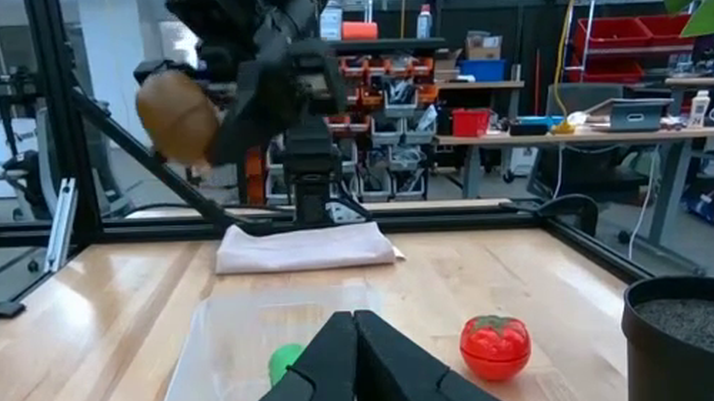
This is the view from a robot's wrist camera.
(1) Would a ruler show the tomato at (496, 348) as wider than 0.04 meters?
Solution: yes
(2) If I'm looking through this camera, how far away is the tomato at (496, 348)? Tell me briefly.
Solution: Around 0.358 meters.
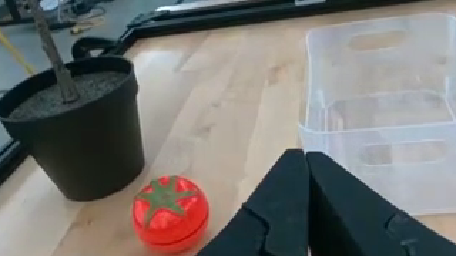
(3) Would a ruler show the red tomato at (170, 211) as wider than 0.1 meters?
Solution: no
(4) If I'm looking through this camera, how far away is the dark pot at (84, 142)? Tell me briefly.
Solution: Around 0.376 meters.
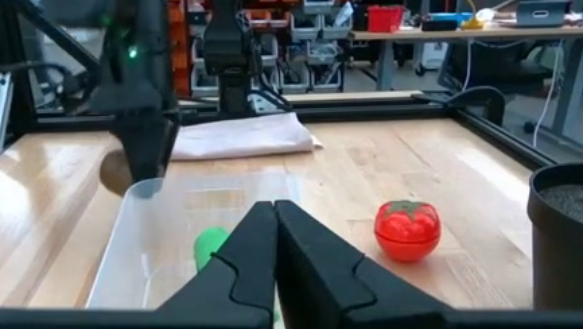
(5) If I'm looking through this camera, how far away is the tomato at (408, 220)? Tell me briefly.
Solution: Around 0.361 meters.
